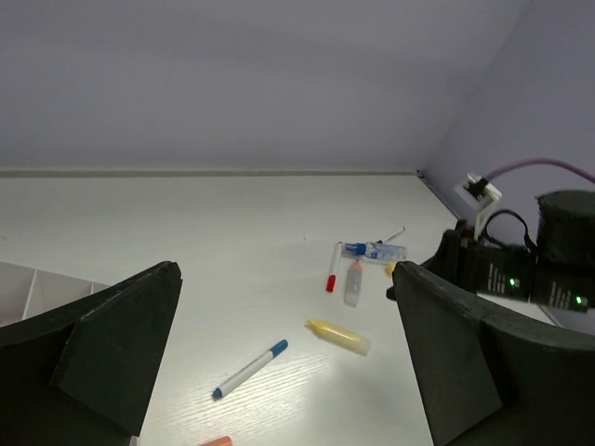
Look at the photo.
What is the depth value of the blue cap at pixel (x=280, y=347)?
=> 20 inches
In the photo, does the blue cap at pixel (x=280, y=347) appear to the left of the hand? True or false?
=> true
